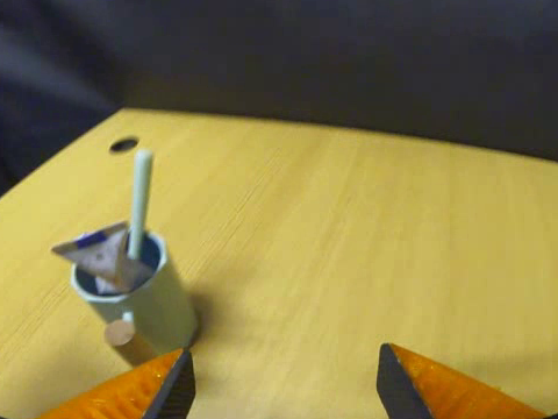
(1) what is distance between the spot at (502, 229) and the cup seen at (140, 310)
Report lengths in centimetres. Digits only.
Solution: 43.1
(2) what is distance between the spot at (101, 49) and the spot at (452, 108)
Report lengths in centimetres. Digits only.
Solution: 60.9
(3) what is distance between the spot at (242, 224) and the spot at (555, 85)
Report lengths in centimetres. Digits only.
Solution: 51.9
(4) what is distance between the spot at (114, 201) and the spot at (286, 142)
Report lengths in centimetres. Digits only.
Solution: 30.6
